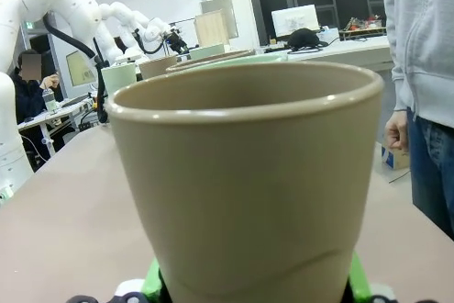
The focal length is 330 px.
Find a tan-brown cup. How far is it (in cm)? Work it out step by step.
Pixel: (146, 68)
Edges: (141, 72), (176, 61)
Size in pixels = sqrt((176 - 141)^2 + (72 - 61)^2) = 37 px
True size ≈ 8.2 cm
Depth = focal length * true size / size in pixels = 330 * 8.2 / 37 = 73.1 cm
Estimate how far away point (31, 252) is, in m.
0.34
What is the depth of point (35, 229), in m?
0.40
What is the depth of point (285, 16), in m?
4.98
